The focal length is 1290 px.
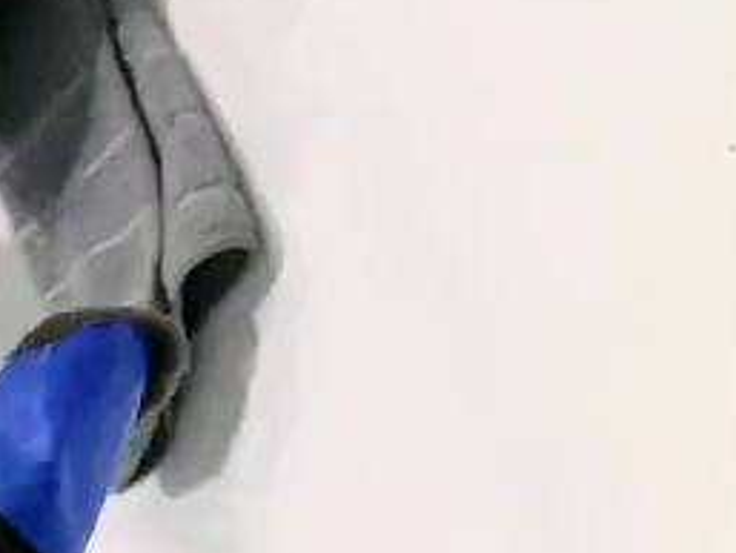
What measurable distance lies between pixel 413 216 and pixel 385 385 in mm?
43

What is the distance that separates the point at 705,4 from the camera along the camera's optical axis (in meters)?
0.232

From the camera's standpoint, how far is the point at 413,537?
31.1 cm

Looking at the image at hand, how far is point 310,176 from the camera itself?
12.68 inches

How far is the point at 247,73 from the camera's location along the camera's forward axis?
1.113 feet

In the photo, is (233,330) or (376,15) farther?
(233,330)

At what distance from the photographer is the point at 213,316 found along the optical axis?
1.200ft

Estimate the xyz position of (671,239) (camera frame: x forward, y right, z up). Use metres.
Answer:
(0.244, 0.055, 0.007)

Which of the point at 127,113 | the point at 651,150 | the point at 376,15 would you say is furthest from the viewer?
the point at 127,113

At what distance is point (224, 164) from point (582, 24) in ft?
0.403

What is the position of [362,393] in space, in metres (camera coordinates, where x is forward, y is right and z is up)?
(0.319, -0.002, -0.029)

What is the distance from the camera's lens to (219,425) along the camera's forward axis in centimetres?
37.0

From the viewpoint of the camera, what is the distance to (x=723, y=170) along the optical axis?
0.234 meters

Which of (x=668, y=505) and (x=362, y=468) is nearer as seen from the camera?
(x=668, y=505)

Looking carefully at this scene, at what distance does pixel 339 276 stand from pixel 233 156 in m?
0.053

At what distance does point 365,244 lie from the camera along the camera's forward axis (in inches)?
12.19

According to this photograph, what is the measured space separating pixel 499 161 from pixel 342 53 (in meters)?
0.056

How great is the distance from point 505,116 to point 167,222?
110 mm

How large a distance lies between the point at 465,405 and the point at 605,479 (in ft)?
0.127

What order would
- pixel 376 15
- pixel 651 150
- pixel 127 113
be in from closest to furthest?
pixel 651 150
pixel 376 15
pixel 127 113

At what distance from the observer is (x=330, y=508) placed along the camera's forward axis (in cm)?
33.4

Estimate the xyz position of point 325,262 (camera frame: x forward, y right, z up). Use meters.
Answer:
(0.322, -0.011, 0.004)
